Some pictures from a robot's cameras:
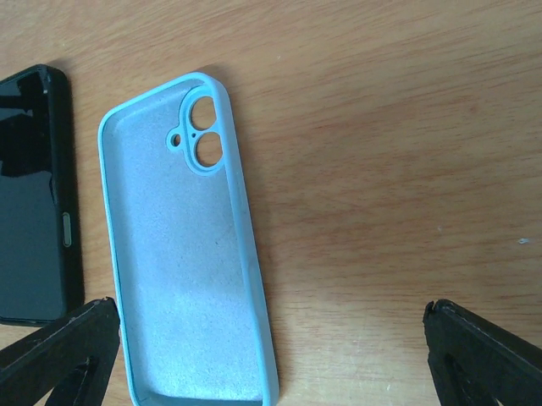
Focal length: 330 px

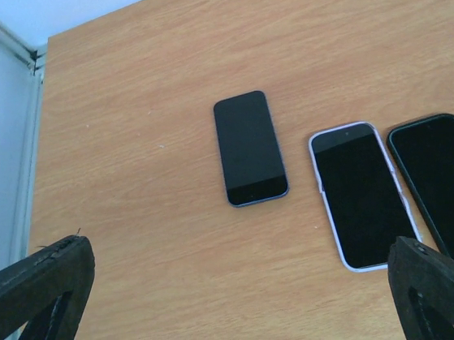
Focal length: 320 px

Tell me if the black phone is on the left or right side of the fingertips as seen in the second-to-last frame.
left
